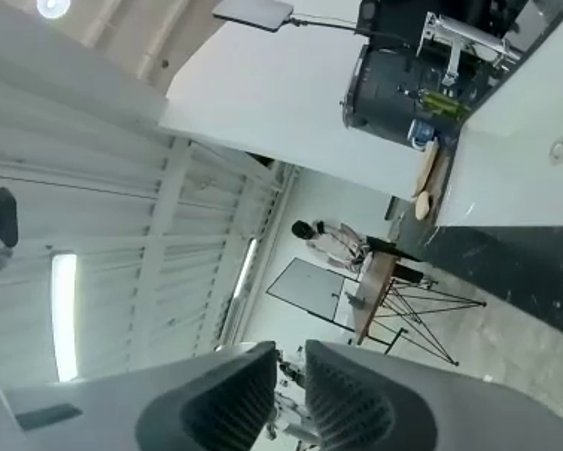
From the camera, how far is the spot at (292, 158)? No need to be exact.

139 cm

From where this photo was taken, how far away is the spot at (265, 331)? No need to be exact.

493 cm

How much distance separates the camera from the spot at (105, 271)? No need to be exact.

186 cm

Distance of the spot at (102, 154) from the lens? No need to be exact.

151 cm

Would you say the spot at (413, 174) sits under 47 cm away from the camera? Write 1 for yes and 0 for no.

0

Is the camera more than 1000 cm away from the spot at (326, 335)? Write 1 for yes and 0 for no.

0

